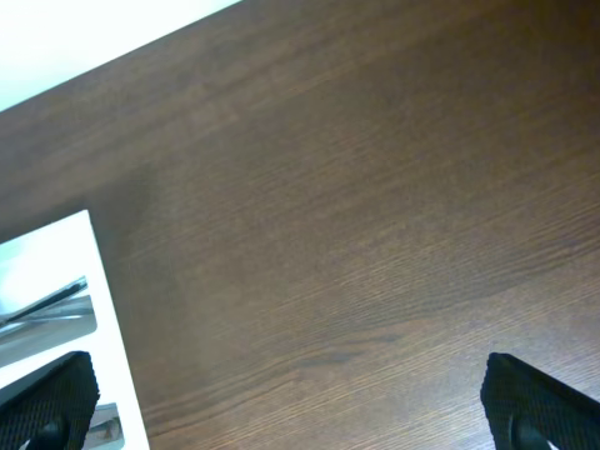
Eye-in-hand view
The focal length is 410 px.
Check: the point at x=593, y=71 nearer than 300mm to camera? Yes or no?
no
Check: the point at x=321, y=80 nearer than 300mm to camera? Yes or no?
no
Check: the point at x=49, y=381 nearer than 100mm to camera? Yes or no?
yes
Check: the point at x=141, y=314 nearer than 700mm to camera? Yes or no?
yes
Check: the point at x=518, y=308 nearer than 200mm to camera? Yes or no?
no
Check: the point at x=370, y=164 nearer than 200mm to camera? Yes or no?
no
